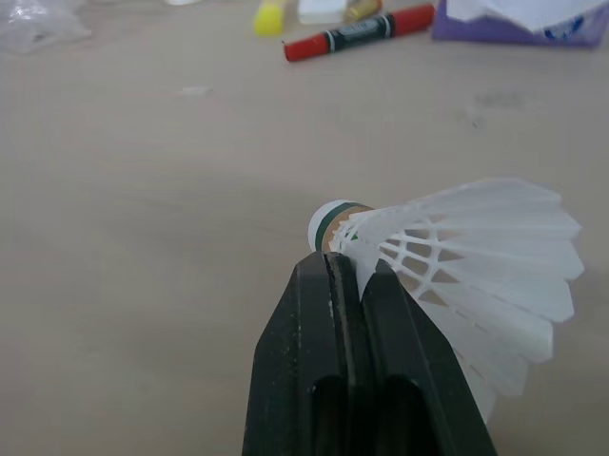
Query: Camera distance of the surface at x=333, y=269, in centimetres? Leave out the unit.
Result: 8.0
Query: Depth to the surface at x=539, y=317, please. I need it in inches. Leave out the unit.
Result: 3.7
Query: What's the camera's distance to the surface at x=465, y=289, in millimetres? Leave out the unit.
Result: 111
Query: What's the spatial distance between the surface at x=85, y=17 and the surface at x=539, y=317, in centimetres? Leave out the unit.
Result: 47.8
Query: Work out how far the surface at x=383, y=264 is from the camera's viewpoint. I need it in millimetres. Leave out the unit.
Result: 85
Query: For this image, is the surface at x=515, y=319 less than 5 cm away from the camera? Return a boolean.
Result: false
